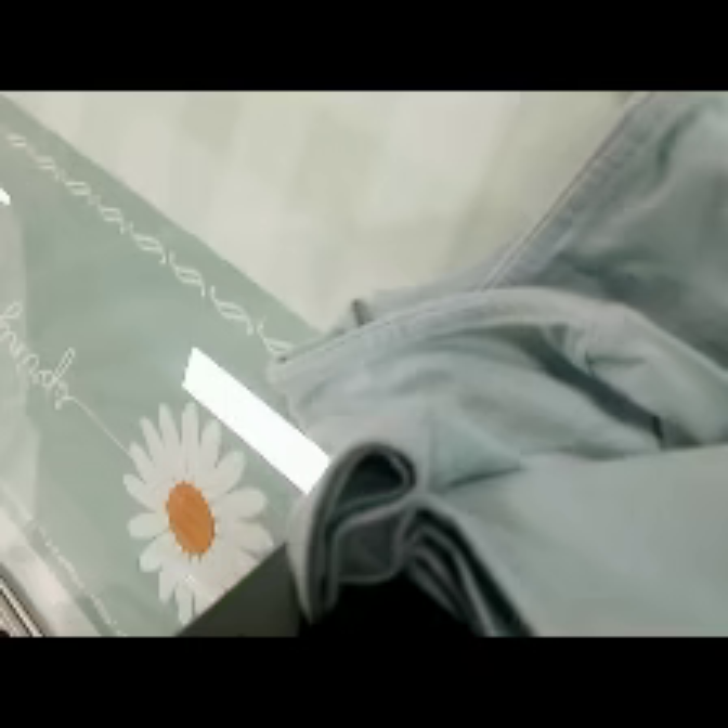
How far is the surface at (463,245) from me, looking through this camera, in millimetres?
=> 265 mm
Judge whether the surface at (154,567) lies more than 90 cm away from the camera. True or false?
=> false
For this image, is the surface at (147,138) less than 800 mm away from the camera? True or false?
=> true
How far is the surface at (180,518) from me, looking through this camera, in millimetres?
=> 414 mm
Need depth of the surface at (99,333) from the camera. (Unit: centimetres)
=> 44 cm
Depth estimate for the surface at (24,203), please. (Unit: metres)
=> 0.48 m
